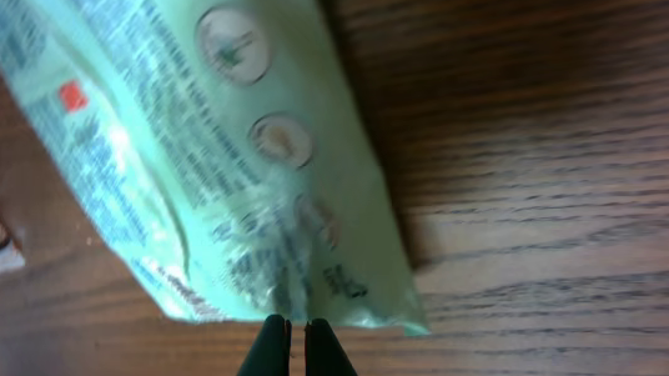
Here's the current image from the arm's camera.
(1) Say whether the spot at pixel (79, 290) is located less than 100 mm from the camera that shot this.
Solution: No
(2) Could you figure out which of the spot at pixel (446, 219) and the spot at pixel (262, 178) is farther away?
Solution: spot at pixel (446, 219)
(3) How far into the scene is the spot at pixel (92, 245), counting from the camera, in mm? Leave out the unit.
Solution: 150
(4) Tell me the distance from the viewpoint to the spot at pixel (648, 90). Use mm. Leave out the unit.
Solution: 73
